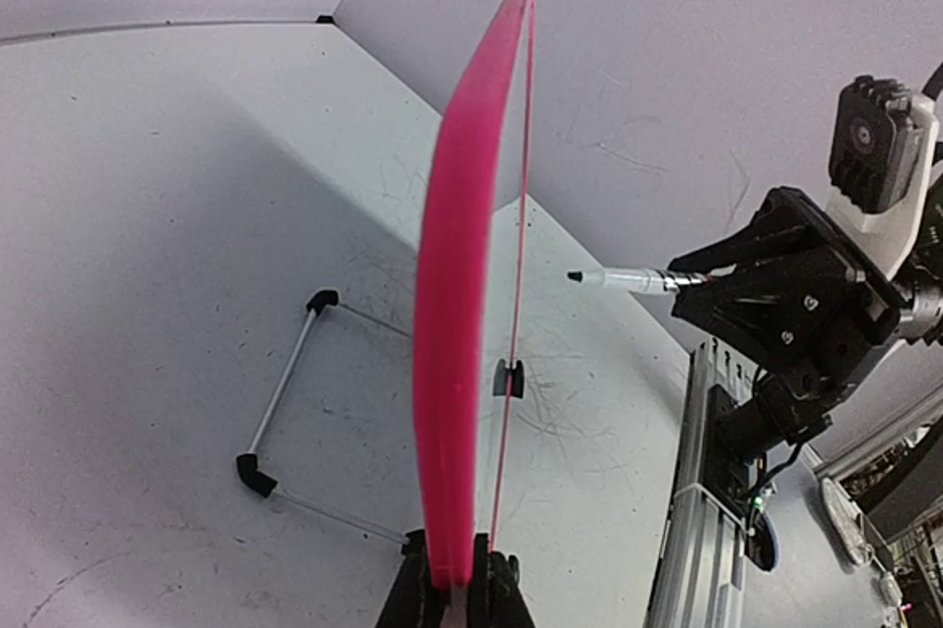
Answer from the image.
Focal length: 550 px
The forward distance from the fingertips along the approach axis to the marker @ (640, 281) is 12.9 cm.
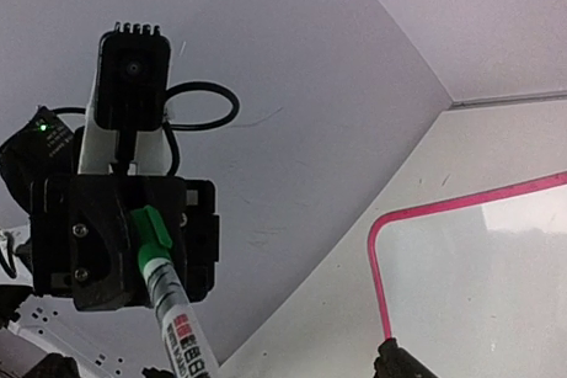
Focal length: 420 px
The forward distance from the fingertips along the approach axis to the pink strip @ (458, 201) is 11.2 cm.
